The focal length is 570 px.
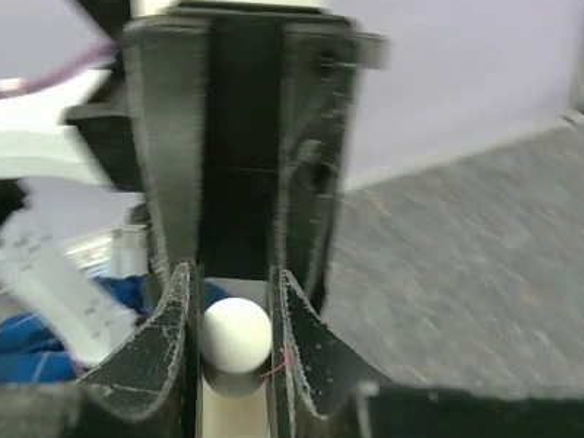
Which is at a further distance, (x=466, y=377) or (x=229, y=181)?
(x=466, y=377)

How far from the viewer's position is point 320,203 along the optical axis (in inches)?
6.53

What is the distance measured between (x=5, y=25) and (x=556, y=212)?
760mm

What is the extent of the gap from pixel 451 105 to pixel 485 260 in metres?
0.280

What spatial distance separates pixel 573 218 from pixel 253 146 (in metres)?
0.732

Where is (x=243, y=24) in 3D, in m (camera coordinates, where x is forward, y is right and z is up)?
(0.165, -0.014, 0.057)

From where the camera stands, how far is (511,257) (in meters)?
0.777

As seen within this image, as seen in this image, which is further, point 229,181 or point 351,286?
point 351,286

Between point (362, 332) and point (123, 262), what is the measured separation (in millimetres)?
371

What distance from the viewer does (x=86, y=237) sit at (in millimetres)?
935

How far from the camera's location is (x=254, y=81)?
0.572ft

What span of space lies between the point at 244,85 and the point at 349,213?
2.329 ft

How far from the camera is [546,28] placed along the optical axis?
0.871 metres

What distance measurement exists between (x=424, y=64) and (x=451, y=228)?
9.73 inches

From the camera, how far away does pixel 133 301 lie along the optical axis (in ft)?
2.351

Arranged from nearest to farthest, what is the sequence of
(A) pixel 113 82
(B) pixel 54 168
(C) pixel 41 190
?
(A) pixel 113 82 → (B) pixel 54 168 → (C) pixel 41 190

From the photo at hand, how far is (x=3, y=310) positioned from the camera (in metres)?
0.860

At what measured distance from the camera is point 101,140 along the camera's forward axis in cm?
30.3

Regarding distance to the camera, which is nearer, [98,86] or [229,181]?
[229,181]

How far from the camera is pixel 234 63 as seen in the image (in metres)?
0.171

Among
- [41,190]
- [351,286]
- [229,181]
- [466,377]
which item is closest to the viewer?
[229,181]

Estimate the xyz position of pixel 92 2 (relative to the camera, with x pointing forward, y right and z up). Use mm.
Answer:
(248, -90, 98)

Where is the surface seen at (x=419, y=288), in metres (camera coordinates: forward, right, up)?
(0.768, 0.167, -0.091)
